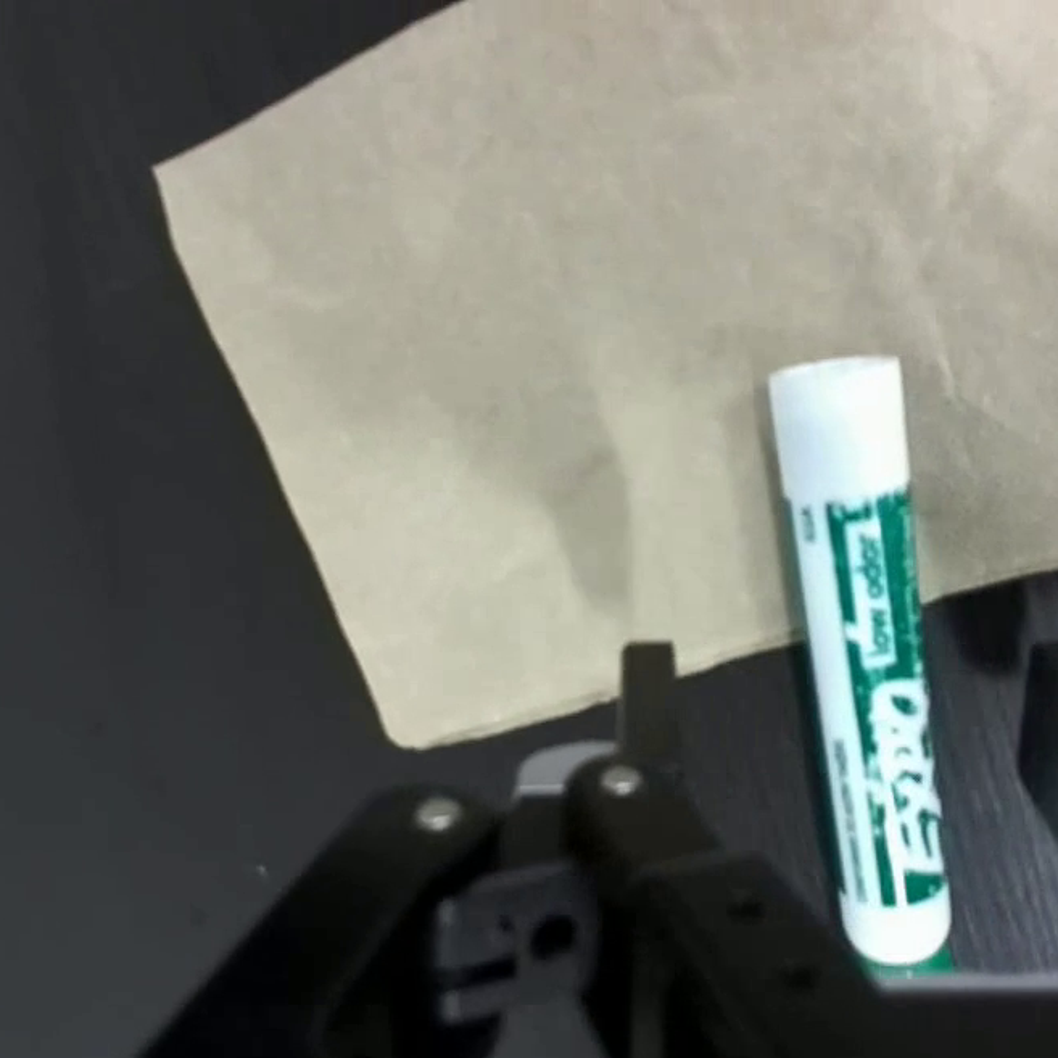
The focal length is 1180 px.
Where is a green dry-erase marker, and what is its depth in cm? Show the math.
Pixel: (863, 659)
Opposite edges: (810, 672), (925, 661)
Size in the image = √((925 - 810)² + (672 - 661)²) = 116 px
Actual size ≈ 1.6 cm
Depth = focal length · actual size / size in the image = 1180 · 1.6 / 116 = 16.3 cm
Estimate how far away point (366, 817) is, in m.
0.117
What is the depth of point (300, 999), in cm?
9.2
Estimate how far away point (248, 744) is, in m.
0.215
